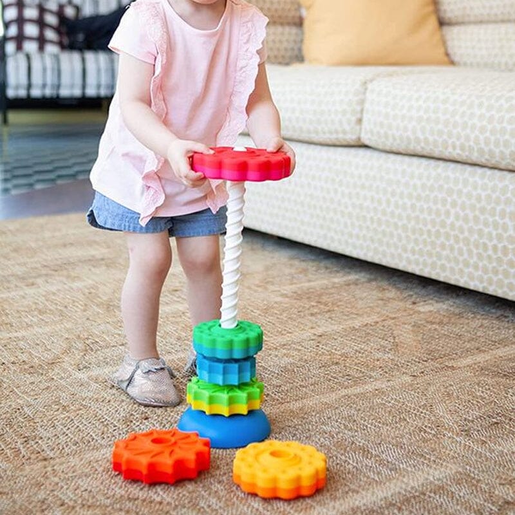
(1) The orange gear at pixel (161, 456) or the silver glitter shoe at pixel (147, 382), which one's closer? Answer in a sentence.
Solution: Of the silver glitter shoe at pixel (147, 382) and the orange gear at pixel (161, 456), the camera is closer to the orange gear.
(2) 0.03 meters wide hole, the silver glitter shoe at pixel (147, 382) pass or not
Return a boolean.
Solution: False
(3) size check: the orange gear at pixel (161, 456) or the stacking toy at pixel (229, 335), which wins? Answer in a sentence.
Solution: Between the orange gear at pixel (161, 456) and the stacking toy at pixel (229, 335), the one that would be longer end to end is the stacking toy.
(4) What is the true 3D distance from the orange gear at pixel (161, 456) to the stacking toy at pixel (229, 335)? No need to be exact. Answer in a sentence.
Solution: As the crow flies, the orange gear at pixel (161, 456) to the stacking toy at pixel (229, 335) is 0.2 meters.
